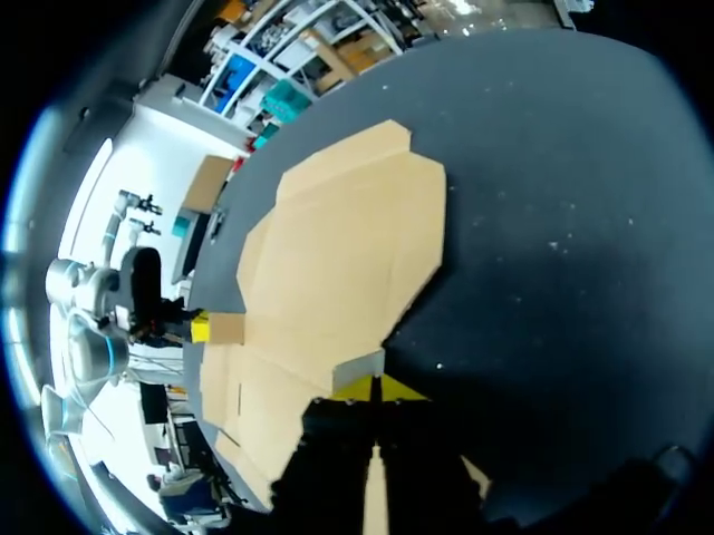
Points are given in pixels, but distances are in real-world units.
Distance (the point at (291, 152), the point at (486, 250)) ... 33.0 cm
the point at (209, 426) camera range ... 30.1 cm
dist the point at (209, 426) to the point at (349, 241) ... 44.0 cm
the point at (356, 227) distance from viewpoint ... 16.4 cm
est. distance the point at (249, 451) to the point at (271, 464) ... 5.5 cm
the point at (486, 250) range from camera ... 10.7 cm
